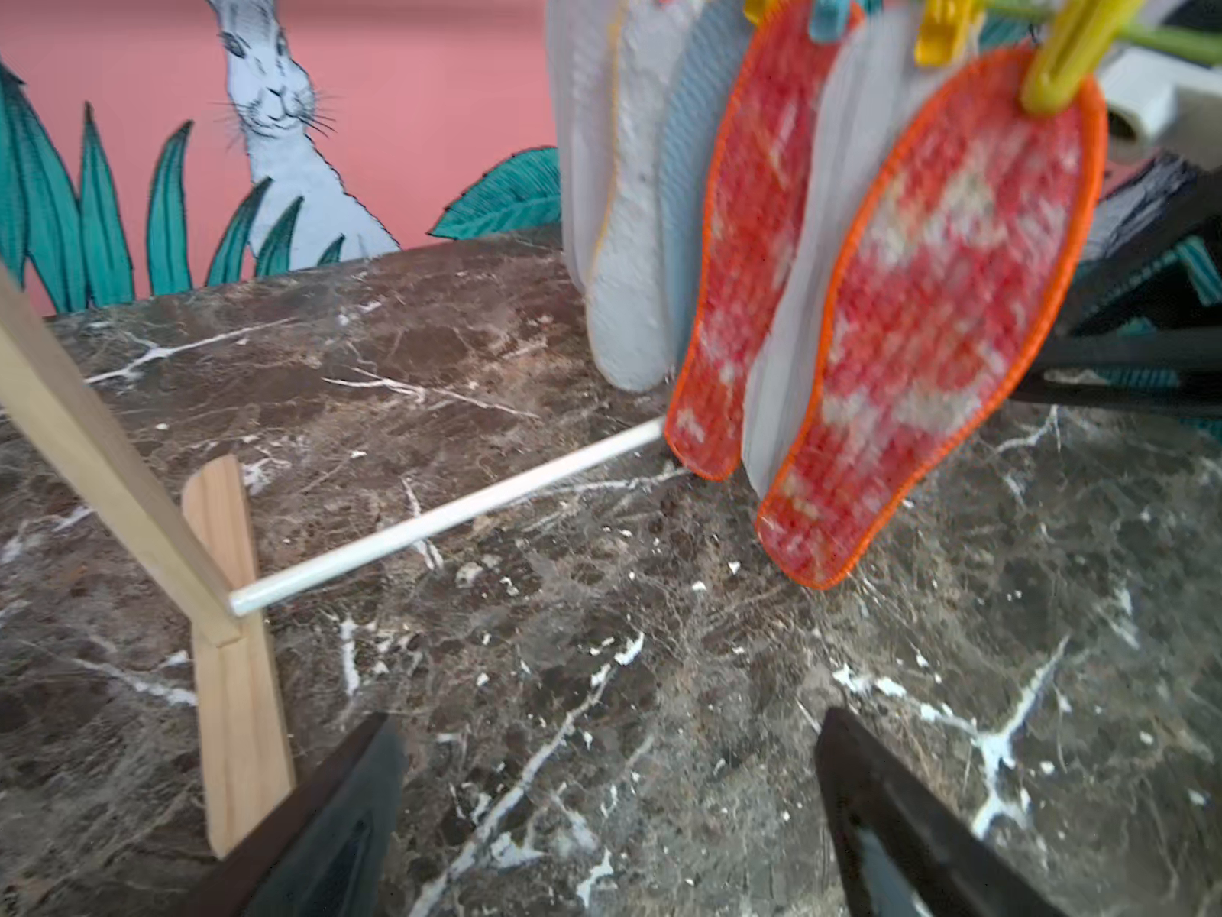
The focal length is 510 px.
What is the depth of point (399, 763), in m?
0.097
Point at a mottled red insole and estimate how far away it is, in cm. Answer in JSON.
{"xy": [964, 240], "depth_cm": 17.8}
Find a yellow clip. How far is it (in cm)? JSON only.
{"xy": [1067, 59], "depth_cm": 14.5}
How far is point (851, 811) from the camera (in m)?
0.083
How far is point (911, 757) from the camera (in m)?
0.257
